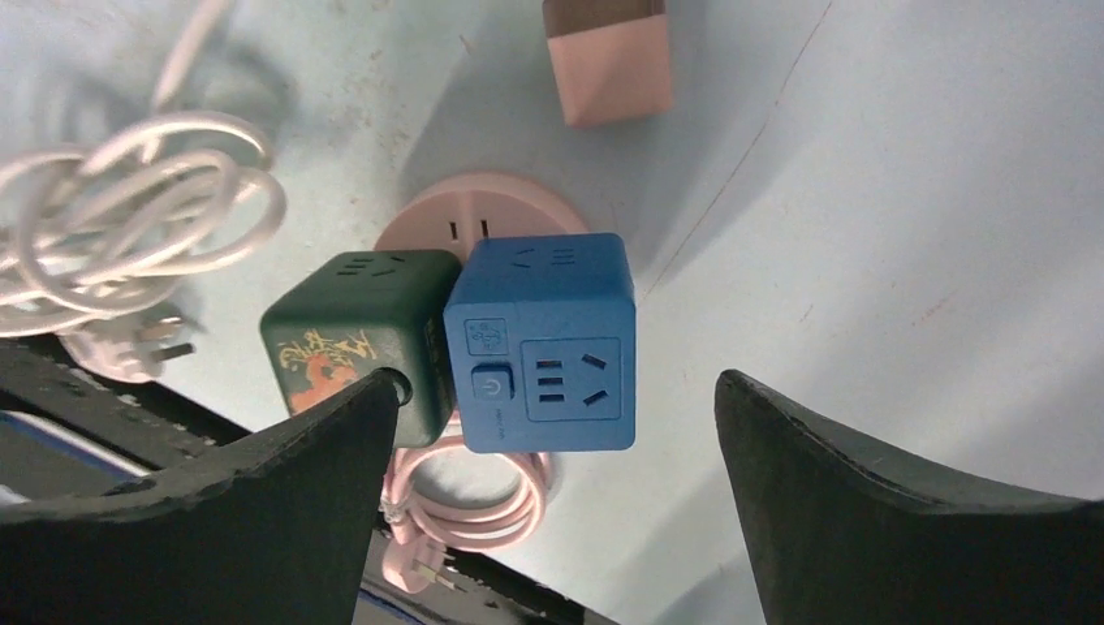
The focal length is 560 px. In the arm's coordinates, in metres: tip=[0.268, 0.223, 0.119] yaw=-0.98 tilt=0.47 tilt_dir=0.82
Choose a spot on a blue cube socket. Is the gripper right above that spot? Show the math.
Blue cube socket: pixel (542, 309)
Going straight down, the gripper lands at: (563, 336)
Error right in the image ≈ -0.006 m
Error up in the image ≈ 0.009 m
Image right, in the arm's axes = (cos(yaw), sin(yaw)) = (cos(-0.98), sin(-0.98)) = (0.557, -0.830)
Image up, in the arm's axes = (-sin(yaw), cos(yaw)) = (0.830, 0.557)
Move = error right · image right + error up · image up = -0.006 · (0.557, -0.830) + 0.009 · (0.830, 0.557) = (0.004, 0.010) m
Target = tip + move = (0.268, 0.223) + (0.004, 0.010) = (0.272, 0.233) m
Length of the move = √(0.004² + 0.010²) = 0.011 m
Lined up (within 0.02 m)? 0.011 < 0.02, so yes
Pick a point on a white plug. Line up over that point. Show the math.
White plug: pixel (116, 345)
Going straight down, the gripper lands at: (563, 336)
Error right in the image ≈ -0.218 m
Error up in the image ≈ -0.042 m
Image right, in the arm's axes = (cos(yaw), sin(yaw)) = (cos(-0.98), sin(-0.98)) = (0.557, -0.830)
Image up, in the arm's axes = (-sin(yaw), cos(yaw)) = (0.830, 0.557)
Move = error right · image right + error up · image up = -0.218 · (0.557, -0.830) + (-0.042) · (0.830, 0.557) = (-0.156, 0.158) m
Target = tip + move = (0.268, 0.223) + (-0.156, 0.158) = (0.112, 0.381) m
Length of the move = √((-0.156)² + 0.158²) = 0.222 m
Lined up before moving (within 0.02 m)? 0.222 ≥ 0.02, so no
